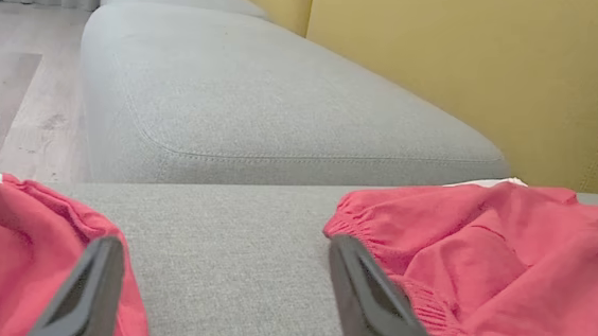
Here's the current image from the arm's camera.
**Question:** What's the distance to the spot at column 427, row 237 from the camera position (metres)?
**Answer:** 0.317 m

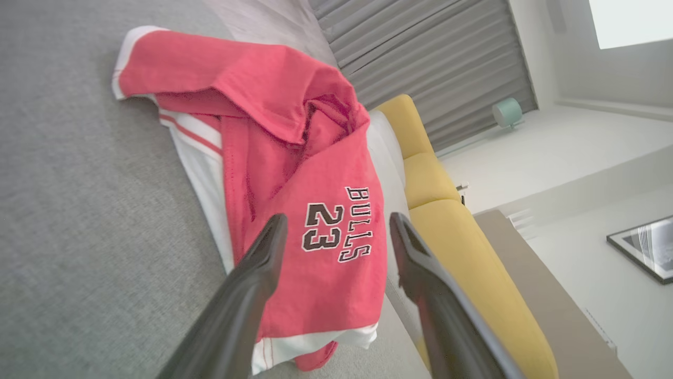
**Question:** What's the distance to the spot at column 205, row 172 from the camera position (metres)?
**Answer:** 0.165 m

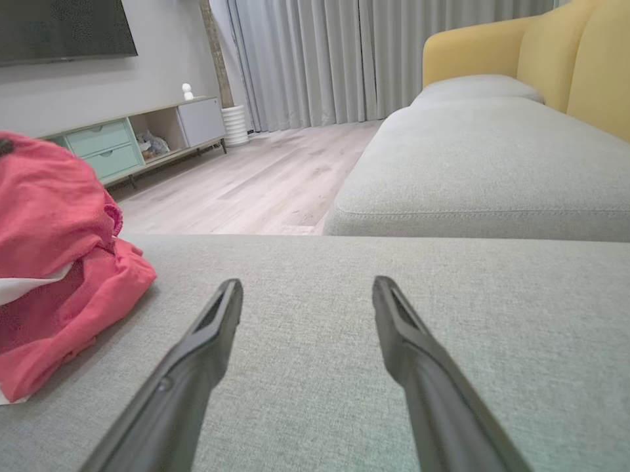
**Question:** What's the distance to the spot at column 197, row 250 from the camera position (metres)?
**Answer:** 0.383 m

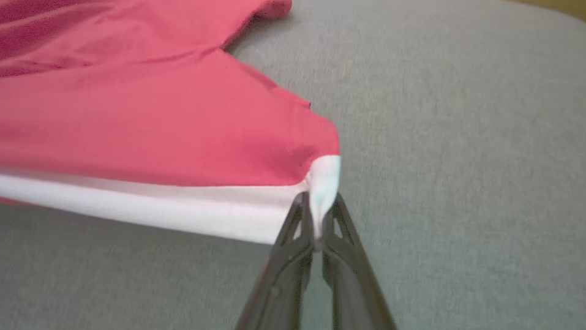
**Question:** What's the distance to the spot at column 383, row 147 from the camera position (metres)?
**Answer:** 0.229 m

